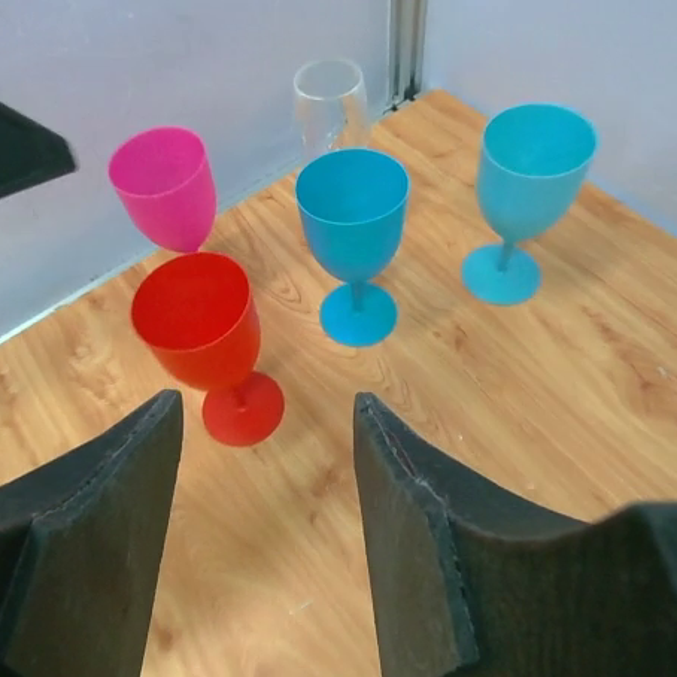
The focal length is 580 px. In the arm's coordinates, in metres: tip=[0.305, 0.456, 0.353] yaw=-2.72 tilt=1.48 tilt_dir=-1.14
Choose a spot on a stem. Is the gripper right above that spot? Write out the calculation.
Stem: pixel (357, 293)
Spot straight below the gripper: (334, 618)
Error right in the picture ≈ 0.035 m
Error up in the picture ≈ 0.266 m
Picture right, in the arm's axes = (cos(yaw), sin(yaw)) = (cos(-2.72), sin(-2.72)) = (-0.912, -0.409)
Picture up, in the arm's axes = (-sin(yaw), cos(yaw)) = (0.409, -0.912)
Move = error right * picture right + error up * picture up = 0.035 * (-0.912, -0.409) + 0.266 * (0.409, -0.912) = (0.077, -0.257) m
Goal = tip + move = (0.305, 0.456) + (0.077, -0.257) = (0.382, 0.199) m
Distance to move = sqrt(0.077^2 + (-0.257)^2) = 0.268 m
Lined up (within 0.02 m)? 0.268 >= 0.02, so no
